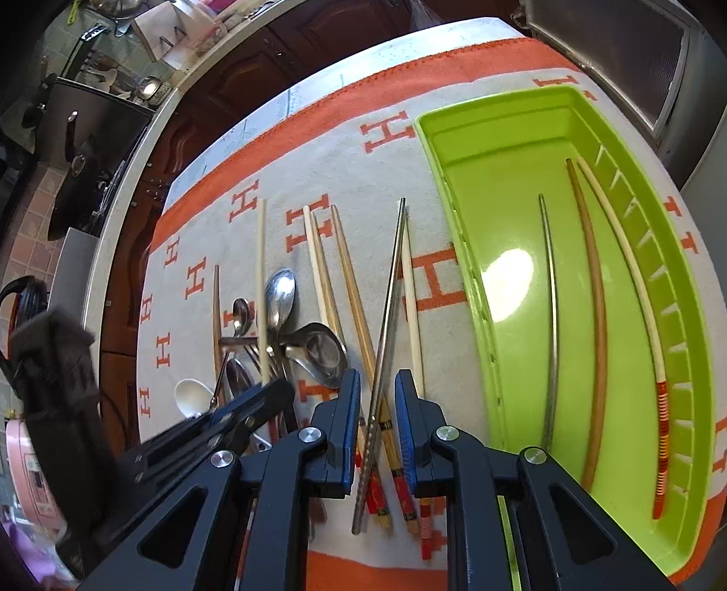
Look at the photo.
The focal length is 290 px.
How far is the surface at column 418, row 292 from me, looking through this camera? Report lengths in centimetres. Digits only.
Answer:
17.6
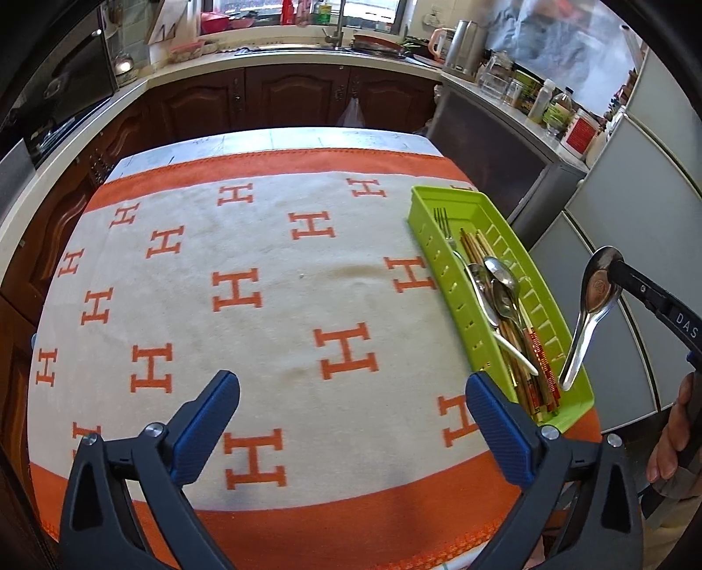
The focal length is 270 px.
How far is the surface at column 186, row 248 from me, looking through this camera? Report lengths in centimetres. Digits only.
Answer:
25.3
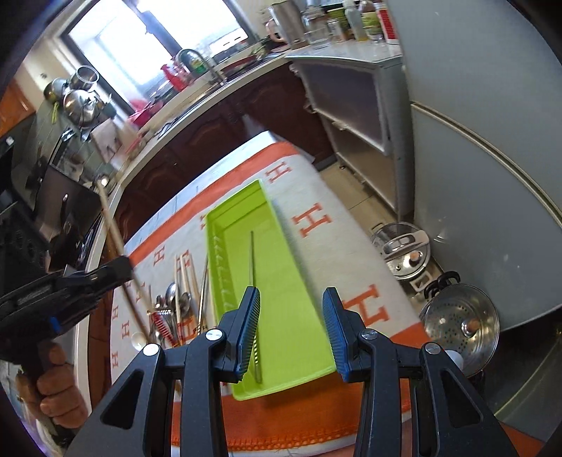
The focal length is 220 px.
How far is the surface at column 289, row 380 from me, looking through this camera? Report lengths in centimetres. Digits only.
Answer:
21.1
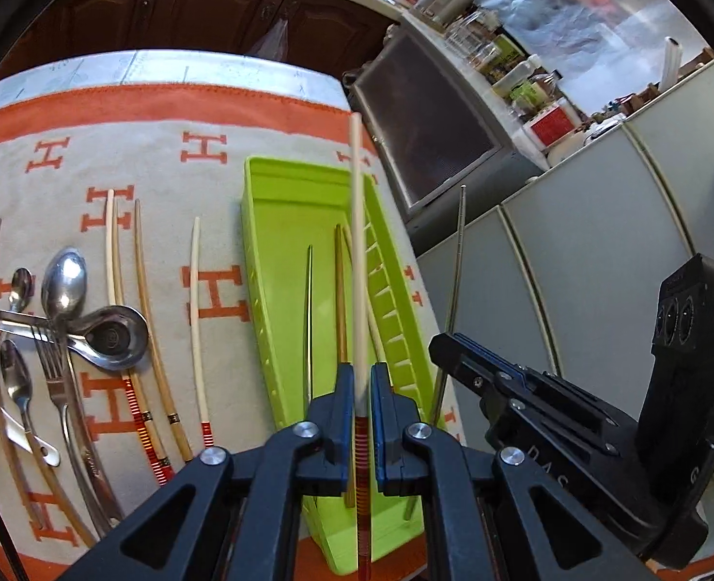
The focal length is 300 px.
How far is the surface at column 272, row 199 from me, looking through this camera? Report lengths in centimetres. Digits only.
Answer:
24.6
